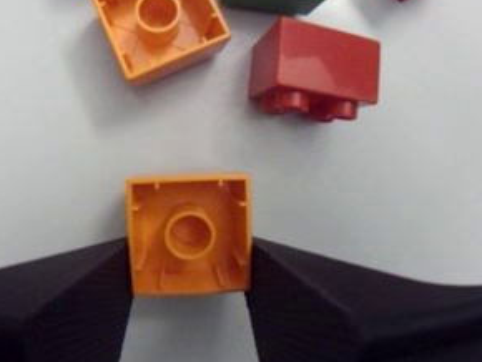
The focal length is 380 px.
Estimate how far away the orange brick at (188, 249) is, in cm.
10.4
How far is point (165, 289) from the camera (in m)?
0.094
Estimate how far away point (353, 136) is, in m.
0.128
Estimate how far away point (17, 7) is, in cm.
11.9
